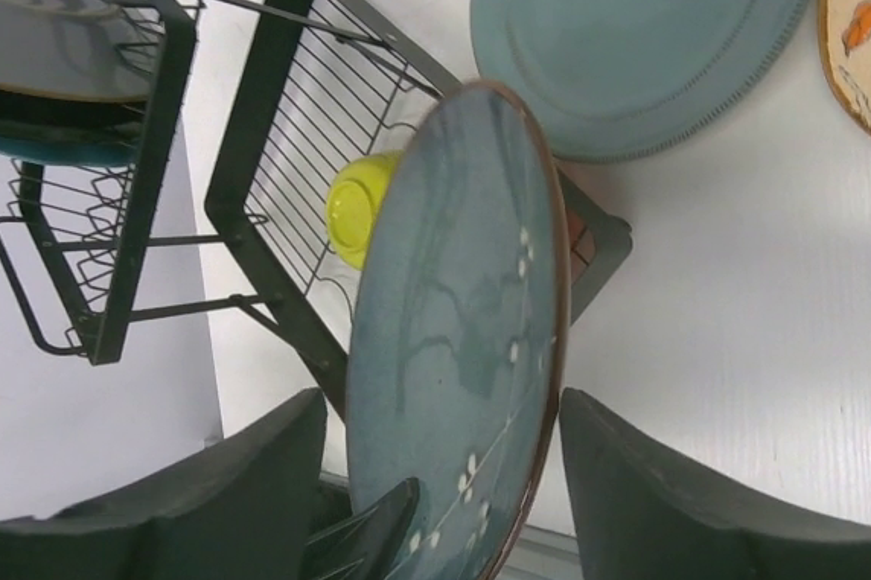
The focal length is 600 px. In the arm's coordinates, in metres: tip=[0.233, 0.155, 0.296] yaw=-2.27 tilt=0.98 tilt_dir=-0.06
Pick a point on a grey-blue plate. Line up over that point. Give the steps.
Grey-blue plate: at (628, 49)
Spot straight below the gripper: (533, 368)
Error right in the picture ≈ -0.075 m, after correcting for the viewing angle (in raw pixels, the point is right of the landing spot)
Error up in the picture ≈ 0.155 m
Picture right, in the arm's axes = (cos(yaw), sin(yaw)) = (cos(-2.27), sin(-2.27)) = (-0.644, -0.765)
Picture up, in the arm's axes = (-sin(yaw), cos(yaw)) = (0.765, -0.644)
Move = error right · picture right + error up · picture up = -0.075 · (-0.644, -0.765) + 0.155 · (0.765, -0.644) = (0.167, -0.042) m
Target = tip + move = (0.233, 0.155) + (0.167, -0.042) = (0.400, 0.113) m
Distance to move = √(0.167² + (-0.042)²) = 0.172 m
Lined up before moving (within 0.02 m)? 0.172 ≥ 0.02, so no
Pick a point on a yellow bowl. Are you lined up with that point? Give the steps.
Yellow bowl: at (357, 194)
Spot straight below the gripper: (533, 368)
Error right in the picture ≈ -0.280 m
Error up in the picture ≈ 0.074 m
Picture right, in the arm's axes = (cos(yaw), sin(yaw)) = (cos(-2.27), sin(-2.27)) = (-0.644, -0.765)
Picture up, in the arm's axes = (-sin(yaw), cos(yaw)) = (0.765, -0.644)
Move = error right · picture right + error up · picture up = -0.280 · (-0.644, -0.765) + 0.074 · (0.765, -0.644) = (0.237, 0.167) m
Target = tip + move = (0.233, 0.155) + (0.237, 0.167) = (0.470, 0.322) m
Distance to move = √(0.237² + 0.167²) = 0.290 m
Lined up (within 0.02 m)? 0.290 ≥ 0.02, so no
